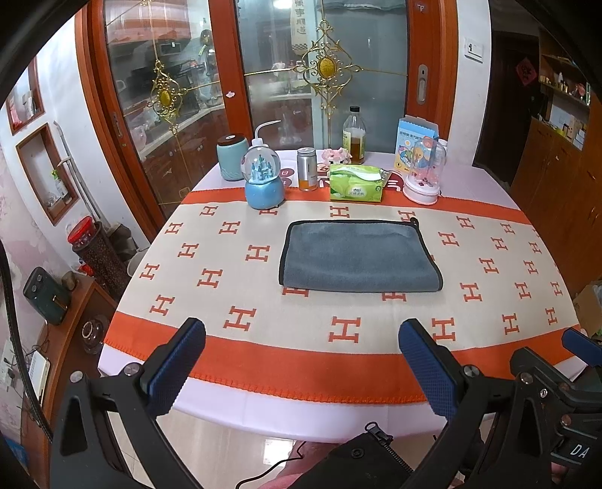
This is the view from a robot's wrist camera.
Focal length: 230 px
[request] More than 10 centimeters wide: is that true of the blue snow globe? Yes or no?
[reply] No.
[request] Range to the bottle? Answer in a sentence.
[reply] I'd estimate 65.2 centimeters.
[request] Work out how far the blue snow globe is from the camera's viewpoint. Tell me briefly.
[reply] Estimated at 53.3 centimeters.
[request] Which would the camera see as farther away: the green tissue pack or the grey towel? Answer in a sentence.
[reply] I'd go with the green tissue pack.
[request] Find the real distance, not the image one, between the blue snow globe near (263,180) and the pink dome toy near (423,177). Tell me briefly.
[reply] Estimated: 41.9 centimeters.
[request] If you measured straight from the grey towel near (357,256) to the green tissue pack near (355,186) with a ruler, what would you get? Answer in a sentence.
[reply] It's about 20.1 centimeters.
[request] Quick check: how far is the metal can near (307,170) from the bottle near (354,135)? Answer in a sentence.
[reply] It comes to 22.9 centimeters.
